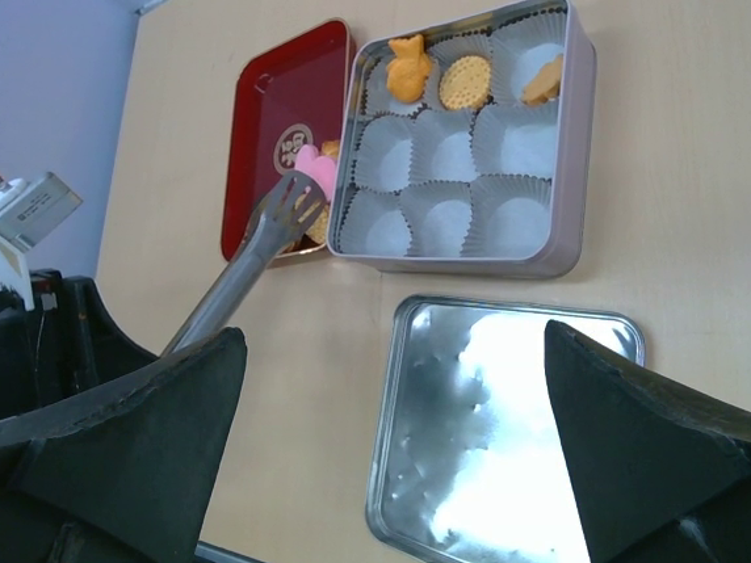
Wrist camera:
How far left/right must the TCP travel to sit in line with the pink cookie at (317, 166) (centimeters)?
Left: 8.0 cm.
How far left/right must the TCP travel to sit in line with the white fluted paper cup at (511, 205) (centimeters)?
Right: 7.8 cm.
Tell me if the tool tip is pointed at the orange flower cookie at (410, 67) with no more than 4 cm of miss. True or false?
False.
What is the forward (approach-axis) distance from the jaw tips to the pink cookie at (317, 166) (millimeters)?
Around 302 mm.
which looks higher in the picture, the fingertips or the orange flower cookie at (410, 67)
The orange flower cookie at (410, 67).
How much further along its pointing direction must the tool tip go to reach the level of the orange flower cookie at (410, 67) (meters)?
Around 0.312 m.
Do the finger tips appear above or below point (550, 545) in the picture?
Above.
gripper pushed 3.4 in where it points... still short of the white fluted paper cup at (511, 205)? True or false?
True.
